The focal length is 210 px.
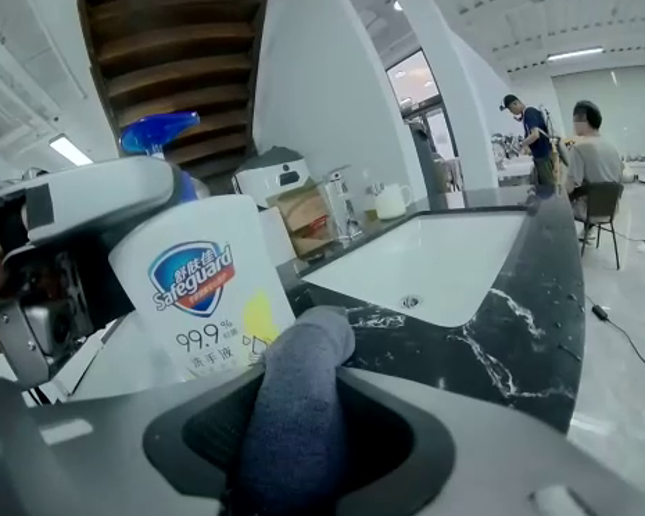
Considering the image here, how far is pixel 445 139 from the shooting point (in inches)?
224.42

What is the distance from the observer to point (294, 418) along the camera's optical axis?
6.4cm

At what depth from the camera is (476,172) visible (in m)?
1.418

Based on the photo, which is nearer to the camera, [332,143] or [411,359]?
[411,359]

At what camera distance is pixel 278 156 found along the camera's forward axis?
137.6 centimetres

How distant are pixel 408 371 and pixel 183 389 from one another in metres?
0.138

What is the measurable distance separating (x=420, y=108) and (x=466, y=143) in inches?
250.36

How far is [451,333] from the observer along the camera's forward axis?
0.152m

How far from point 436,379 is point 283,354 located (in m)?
0.105

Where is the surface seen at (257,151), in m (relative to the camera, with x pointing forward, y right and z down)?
(2.122, -0.707, -1.188)

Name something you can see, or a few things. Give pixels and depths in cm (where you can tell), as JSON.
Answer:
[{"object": "soap dispenser", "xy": [204, 287]}, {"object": "rolled cloth", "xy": [310, 337], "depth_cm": 9.8}]

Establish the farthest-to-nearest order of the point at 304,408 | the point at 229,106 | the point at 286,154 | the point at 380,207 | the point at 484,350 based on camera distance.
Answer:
1. the point at 229,106
2. the point at 286,154
3. the point at 380,207
4. the point at 484,350
5. the point at 304,408

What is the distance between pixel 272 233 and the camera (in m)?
1.083

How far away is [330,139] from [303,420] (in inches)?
60.58

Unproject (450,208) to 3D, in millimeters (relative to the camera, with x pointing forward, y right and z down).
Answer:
(528, 351, -135)

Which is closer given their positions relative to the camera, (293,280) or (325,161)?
(293,280)

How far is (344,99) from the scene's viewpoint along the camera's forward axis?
1.107m

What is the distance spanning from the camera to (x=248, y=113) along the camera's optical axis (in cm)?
175.8
